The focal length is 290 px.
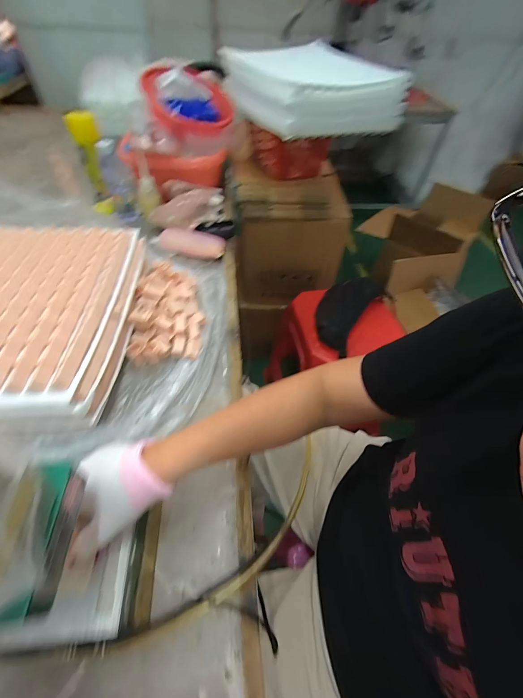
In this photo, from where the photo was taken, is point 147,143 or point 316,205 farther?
point 316,205

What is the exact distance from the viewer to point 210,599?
0.986 ft

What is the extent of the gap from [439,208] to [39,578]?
1.940 m

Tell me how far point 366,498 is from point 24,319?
581 mm

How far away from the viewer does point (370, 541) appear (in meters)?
0.423

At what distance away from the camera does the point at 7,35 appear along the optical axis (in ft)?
5.007

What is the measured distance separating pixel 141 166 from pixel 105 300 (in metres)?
0.465

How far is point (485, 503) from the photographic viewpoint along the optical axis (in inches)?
11.41

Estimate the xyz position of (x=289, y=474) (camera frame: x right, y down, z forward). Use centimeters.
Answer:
(4.9, 22.1, 51.9)

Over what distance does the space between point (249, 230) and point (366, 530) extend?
0.757 meters

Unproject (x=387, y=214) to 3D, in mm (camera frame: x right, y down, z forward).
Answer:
(611, -650, 1426)

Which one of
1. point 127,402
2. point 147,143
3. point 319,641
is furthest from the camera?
point 147,143

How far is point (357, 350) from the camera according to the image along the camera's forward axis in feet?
2.636

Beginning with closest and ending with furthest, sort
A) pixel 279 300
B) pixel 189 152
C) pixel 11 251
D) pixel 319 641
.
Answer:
pixel 319 641, pixel 11 251, pixel 189 152, pixel 279 300

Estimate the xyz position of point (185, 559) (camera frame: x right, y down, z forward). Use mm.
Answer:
(-92, 253, 353)

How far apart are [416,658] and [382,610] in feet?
0.161

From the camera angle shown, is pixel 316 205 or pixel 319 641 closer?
pixel 319 641

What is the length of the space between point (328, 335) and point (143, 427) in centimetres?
50.8

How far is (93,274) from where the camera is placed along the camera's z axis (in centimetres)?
49.1

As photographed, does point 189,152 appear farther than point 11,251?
Yes

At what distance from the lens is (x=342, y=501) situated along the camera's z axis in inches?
18.18

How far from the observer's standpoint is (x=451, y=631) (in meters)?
0.204

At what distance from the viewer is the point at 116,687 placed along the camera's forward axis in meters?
0.291
